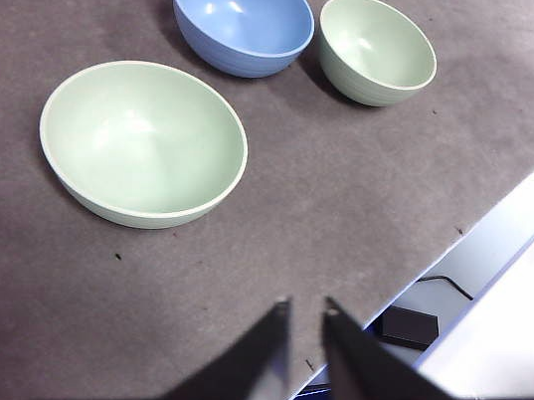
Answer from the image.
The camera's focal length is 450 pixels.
Does a 6 centimetres opening suffice to grasp the pale green bowl at x=139, y=140 across its width? Answer yes or no.
No
In terms of depth, which comes first from the camera: the black box at x=409, y=328 or the blue ribbed bowl at x=241, y=23?
The blue ribbed bowl
I'm wondering how far the pale green bowl at x=139, y=140 is from the blue ribbed bowl at x=241, y=23. [cm]
20.2 centimetres
Find the depth of the pale green bowl at x=139, y=140. [cm]
36.9 centimetres
